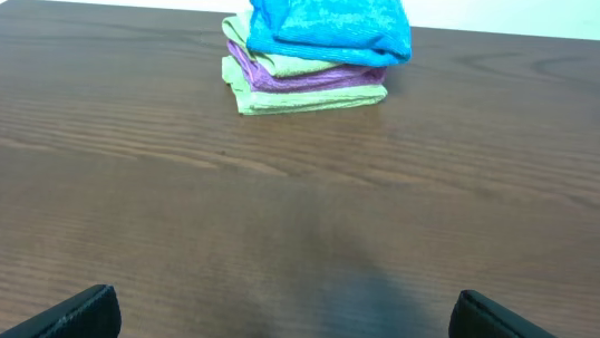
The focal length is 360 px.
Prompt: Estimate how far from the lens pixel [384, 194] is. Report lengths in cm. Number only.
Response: 30.6

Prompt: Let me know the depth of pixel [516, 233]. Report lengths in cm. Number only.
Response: 28.4

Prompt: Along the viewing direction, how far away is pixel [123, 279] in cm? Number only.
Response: 23.6

